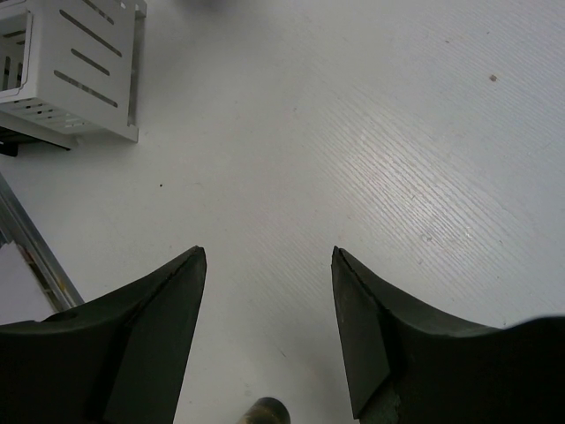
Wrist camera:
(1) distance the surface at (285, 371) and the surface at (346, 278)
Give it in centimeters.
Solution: 25.4 cm
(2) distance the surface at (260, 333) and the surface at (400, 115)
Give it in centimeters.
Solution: 25.6 cm
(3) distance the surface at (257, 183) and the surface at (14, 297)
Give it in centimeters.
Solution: 36.9 cm
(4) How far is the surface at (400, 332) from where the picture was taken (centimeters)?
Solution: 6.8 cm
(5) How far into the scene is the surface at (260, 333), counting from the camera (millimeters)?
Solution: 351 mm
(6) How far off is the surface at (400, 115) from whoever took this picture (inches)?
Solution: 13.1 in
